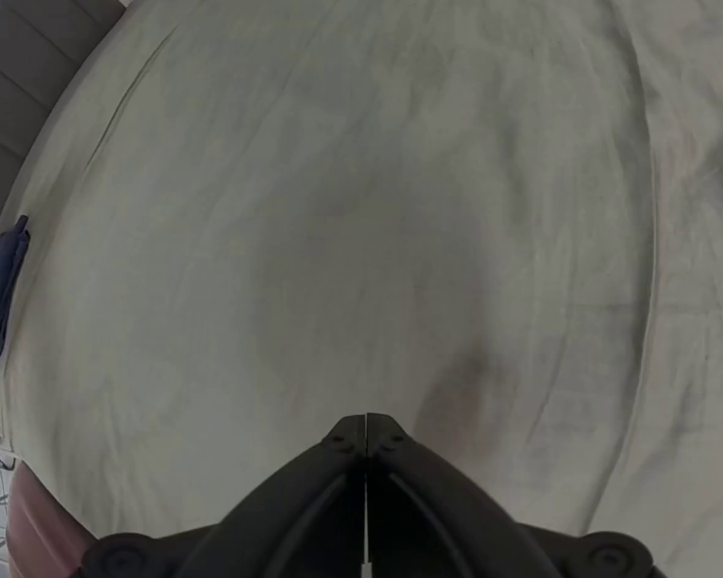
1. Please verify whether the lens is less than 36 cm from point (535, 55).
Yes.
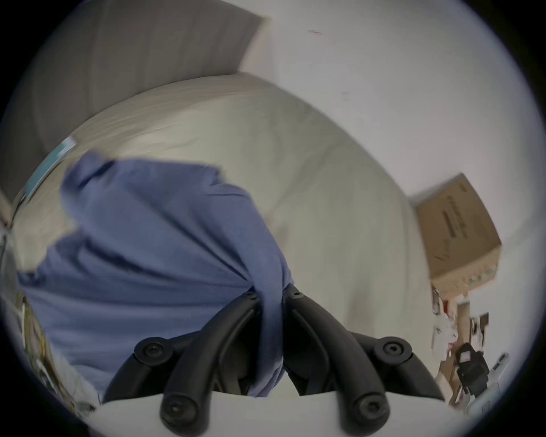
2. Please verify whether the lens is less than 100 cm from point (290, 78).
Yes.
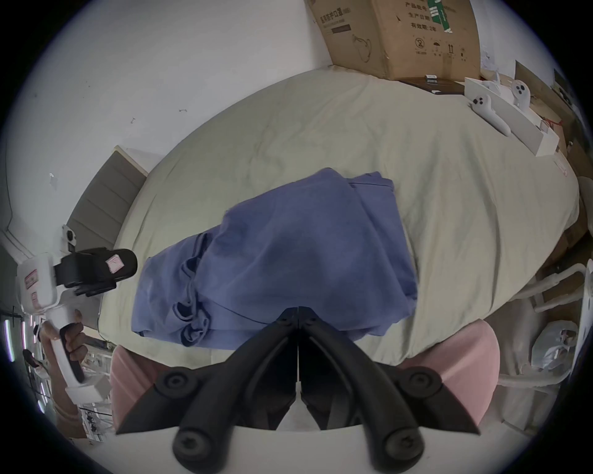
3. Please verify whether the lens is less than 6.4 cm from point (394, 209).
No.
